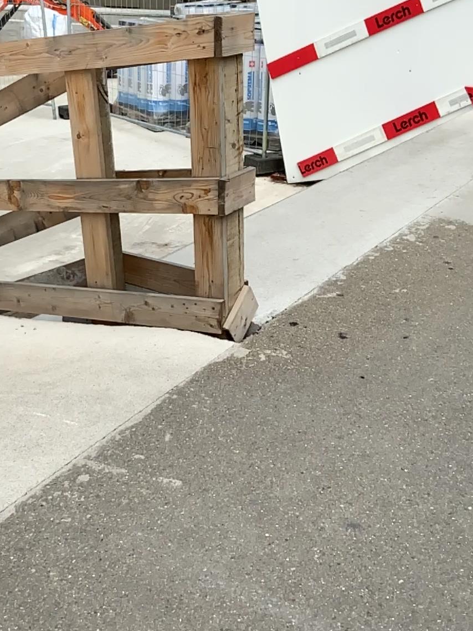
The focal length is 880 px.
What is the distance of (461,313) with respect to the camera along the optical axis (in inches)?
135

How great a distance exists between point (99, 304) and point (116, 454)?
3.33 feet

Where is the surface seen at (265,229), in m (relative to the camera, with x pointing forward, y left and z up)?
(4.26, -0.14, 0.41)

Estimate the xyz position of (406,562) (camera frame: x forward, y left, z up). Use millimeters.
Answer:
(2120, -400, -581)

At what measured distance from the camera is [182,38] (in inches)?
113

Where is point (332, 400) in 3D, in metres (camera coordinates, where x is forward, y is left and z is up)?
(2.79, -0.30, -0.26)

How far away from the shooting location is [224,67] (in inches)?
113

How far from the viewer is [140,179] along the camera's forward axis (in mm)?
3124

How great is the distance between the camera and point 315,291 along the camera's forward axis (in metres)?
3.56

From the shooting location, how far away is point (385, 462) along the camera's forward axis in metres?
2.50

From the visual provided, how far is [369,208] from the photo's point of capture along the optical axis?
4590 mm

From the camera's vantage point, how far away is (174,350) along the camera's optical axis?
10.2 ft

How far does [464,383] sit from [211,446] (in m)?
0.92

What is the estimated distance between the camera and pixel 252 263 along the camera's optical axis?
3826 millimetres
